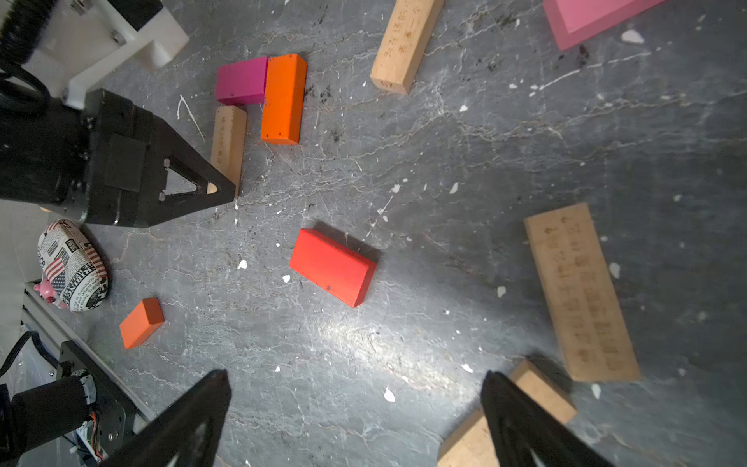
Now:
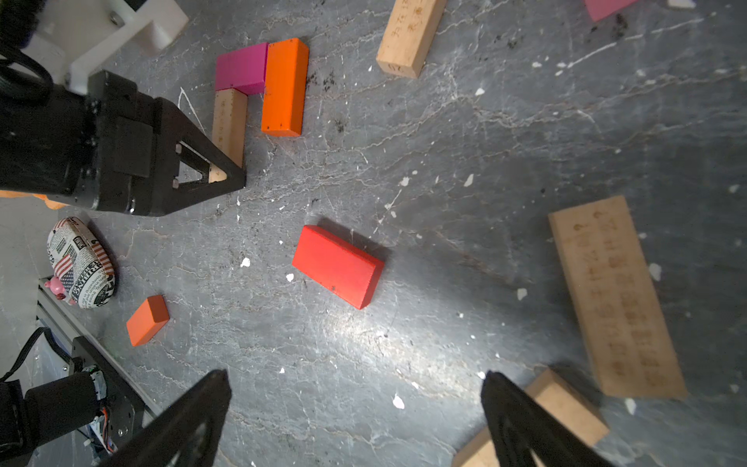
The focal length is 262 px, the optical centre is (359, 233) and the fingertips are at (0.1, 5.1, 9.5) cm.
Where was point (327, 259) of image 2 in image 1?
[323, 260]
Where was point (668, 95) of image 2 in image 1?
[623, 116]
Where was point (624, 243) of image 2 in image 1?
[587, 245]
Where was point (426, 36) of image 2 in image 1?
[415, 57]
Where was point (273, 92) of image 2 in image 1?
[272, 102]
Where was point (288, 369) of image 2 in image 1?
[284, 367]
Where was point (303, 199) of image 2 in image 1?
[300, 204]
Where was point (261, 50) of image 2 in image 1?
[261, 63]
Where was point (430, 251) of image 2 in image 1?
[419, 253]
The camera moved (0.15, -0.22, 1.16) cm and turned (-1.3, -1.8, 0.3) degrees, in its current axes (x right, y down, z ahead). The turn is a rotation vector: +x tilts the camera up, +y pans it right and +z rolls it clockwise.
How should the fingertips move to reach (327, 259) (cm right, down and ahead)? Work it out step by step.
Match in image 1: (323, 260)
Lens distortion: small
With the camera's turn undone = (323, 260) rotated by (1.3, 1.8, -0.3) degrees = (332, 254)
Shift in x = 332 - 327 = 5 px, too small to triangulate
Depth by eye: about 17.4 cm
Right of the camera = (x - centre x) * depth / focal length = (327 - 359) * 17.4 / 262 = -2.1 cm
Down from the camera = (y - centre y) * depth / focal length = (259 - 233) * 17.4 / 262 = 1.7 cm
From the fingertips = (right, down, depth) - fingertips = (-2.1, 1.7, 17.4) - (0.1, 5.1, 9.5) = (-2.2, -3.4, 7.9) cm
Between the fingers? no
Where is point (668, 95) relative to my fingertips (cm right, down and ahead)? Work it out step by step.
Match in image 1: (623, 116)
Lens distortion: small
With the camera's turn undone = (623, 116) rotated by (1.3, 1.8, -0.3) degrees = (642, 103)
Shift in x = 642 - 668 = -26 px
Pixels from centre = 642 - 359 = 283 px
Depth = (focal length * move right - pixels from centre * move ahead) / shift = (262 * 0.15 - 283 * 1.16) / (-26) = (39.3 - 328.28) / (-26) = -288.98 / (-26) = 11.1 cm
Right of the camera: about 13.1 cm
Down from the camera: about -5.5 cm
From the fingertips = (right, down, depth) - fingertips = (13.1, -5.5, 11.1) - (0.1, 5.1, 9.5) = (13.0, -10.6, 1.6) cm
Between the fingers? no
